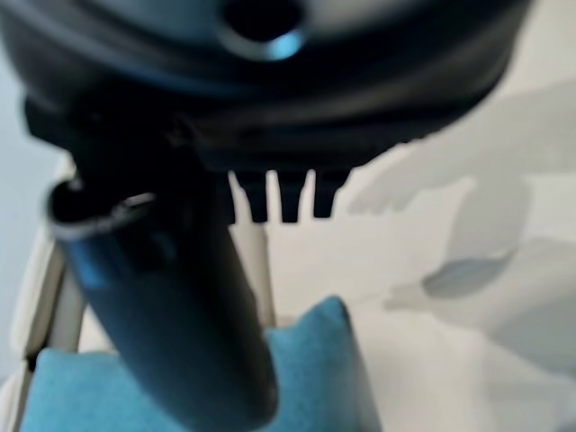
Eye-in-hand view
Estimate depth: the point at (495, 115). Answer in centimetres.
Approximately 19.8cm.
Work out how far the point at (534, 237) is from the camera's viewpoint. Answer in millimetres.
Estimated at 171mm.
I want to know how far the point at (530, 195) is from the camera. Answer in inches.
Roughly 6.9in from the viewpoint.
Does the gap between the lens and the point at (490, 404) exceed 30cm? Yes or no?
No.
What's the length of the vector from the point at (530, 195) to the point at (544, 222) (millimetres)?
My estimate is 19mm.
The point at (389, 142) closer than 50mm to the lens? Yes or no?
No.
